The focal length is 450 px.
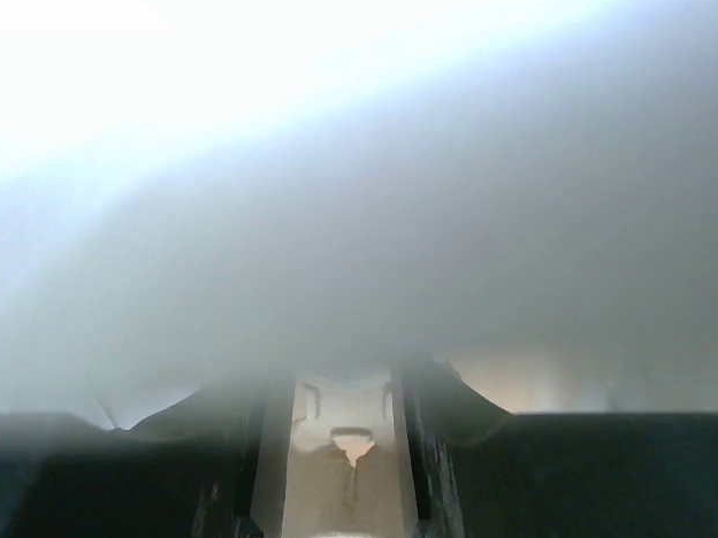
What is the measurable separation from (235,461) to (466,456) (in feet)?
0.127

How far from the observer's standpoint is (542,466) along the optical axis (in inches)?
1.29

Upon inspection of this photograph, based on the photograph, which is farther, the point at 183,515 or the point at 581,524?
the point at 183,515

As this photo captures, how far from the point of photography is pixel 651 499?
0.030 m

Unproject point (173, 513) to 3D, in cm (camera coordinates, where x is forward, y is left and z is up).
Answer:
(5.4, 2.2, -2.9)

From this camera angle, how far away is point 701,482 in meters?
0.030

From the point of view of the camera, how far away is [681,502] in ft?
0.097

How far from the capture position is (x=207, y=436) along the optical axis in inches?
2.39

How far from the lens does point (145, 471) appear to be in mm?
47

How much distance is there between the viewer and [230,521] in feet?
0.225

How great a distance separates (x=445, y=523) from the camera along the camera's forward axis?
2.56 inches

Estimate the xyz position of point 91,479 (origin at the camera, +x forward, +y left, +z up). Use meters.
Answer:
(0.038, 0.023, -0.018)

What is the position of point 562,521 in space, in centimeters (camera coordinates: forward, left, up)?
(3.0, -1.4, -1.7)

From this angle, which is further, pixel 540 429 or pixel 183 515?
pixel 183 515

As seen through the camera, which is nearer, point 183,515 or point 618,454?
point 618,454

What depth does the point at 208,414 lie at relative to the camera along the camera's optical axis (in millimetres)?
75

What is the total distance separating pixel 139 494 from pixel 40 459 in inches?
0.66

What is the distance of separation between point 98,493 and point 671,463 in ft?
0.151
